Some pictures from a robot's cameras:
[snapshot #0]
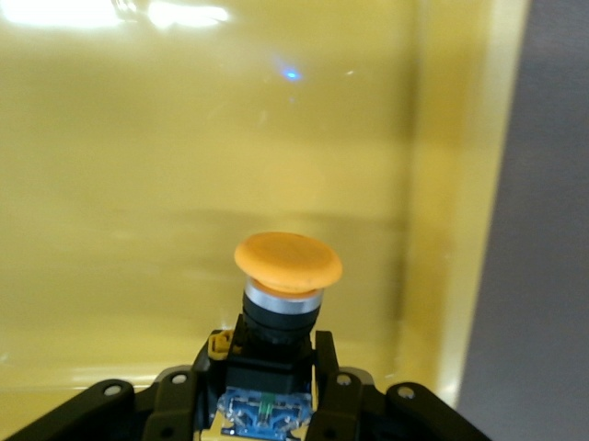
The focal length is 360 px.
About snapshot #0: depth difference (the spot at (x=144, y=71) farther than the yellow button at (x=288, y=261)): 1 inch.
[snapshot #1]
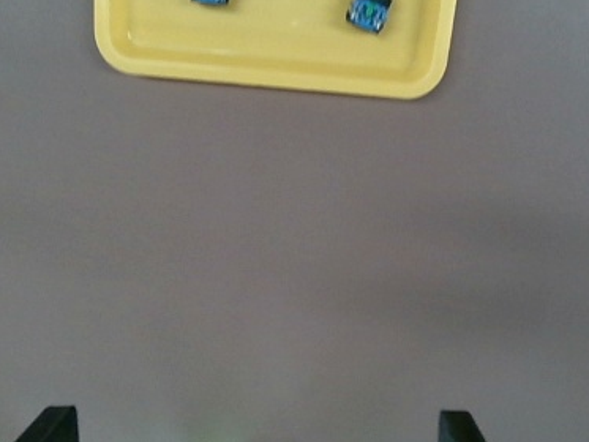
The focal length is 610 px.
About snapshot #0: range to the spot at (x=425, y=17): 5 inches.
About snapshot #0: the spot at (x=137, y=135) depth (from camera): 6 inches.
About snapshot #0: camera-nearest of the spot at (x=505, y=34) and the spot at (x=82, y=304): The spot at (x=505, y=34).
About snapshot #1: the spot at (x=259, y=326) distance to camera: 27 inches.
